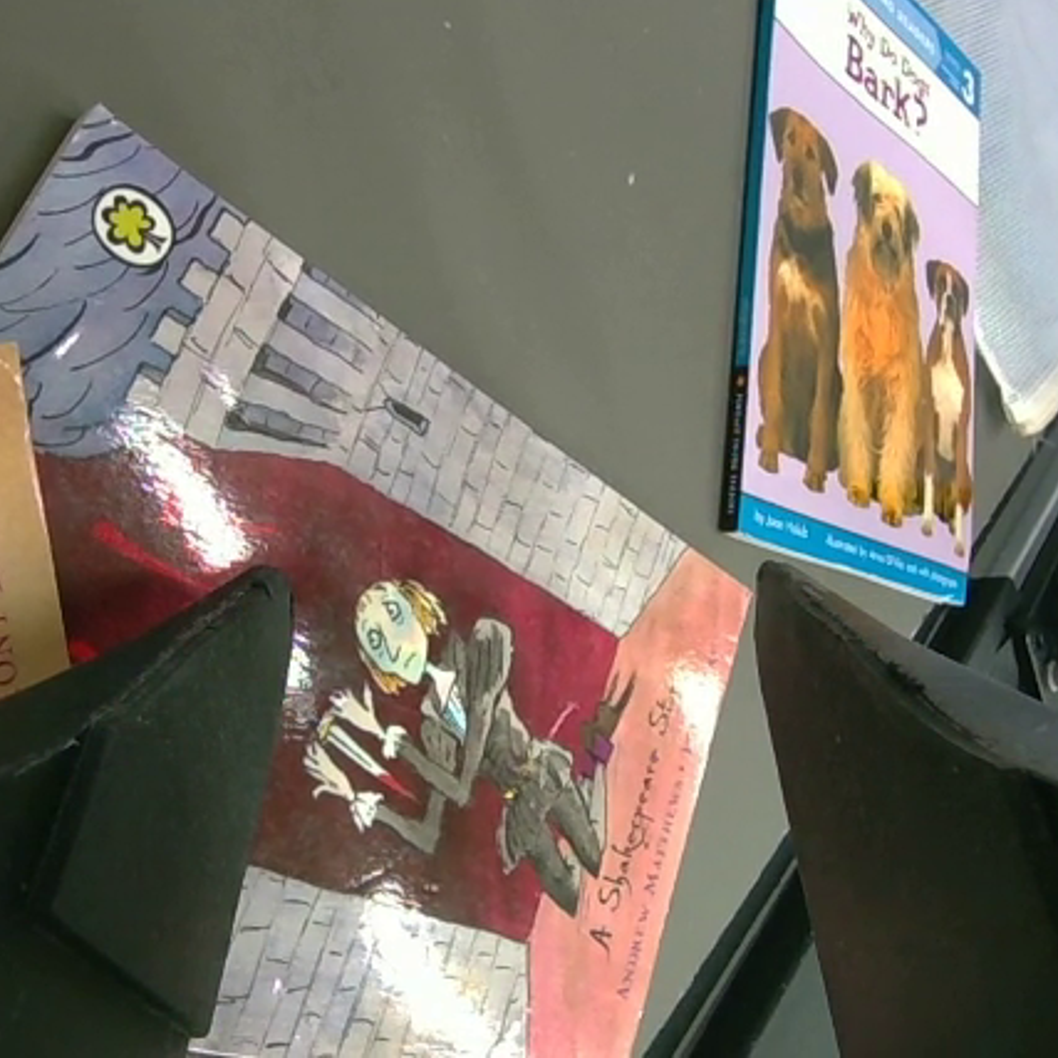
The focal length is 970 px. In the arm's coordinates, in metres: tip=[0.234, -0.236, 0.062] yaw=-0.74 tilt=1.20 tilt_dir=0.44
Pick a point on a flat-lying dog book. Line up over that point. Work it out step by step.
Flat-lying dog book: pixel (851, 402)
Going straight down, the gripper lands at: (358, 596)
Offset right in the picture ≈ 0.193 m
Offset up in the picture ≈ 0.067 m
Picture right, in the arm's axes = (cos(yaw), sin(yaw)) = (cos(-0.74), sin(-0.74)) = (0.738, -0.674)
Picture up, in the arm's axes = (-sin(yaw), cos(yaw)) = (0.674, 0.738)
Move = offset right × picture right + offset up × picture up = 0.193 × (0.738, -0.674) + 0.067 × (0.674, 0.738) = (0.188, -0.081) m
Target = tip + move = (0.234, -0.236) + (0.188, -0.081) = (0.422, -0.317) m
Length of the move = √(0.188² + (-0.081)²) = 0.205 m
Lined up before the move (within 0.02 m)? 0.205 ≥ 0.02, so no
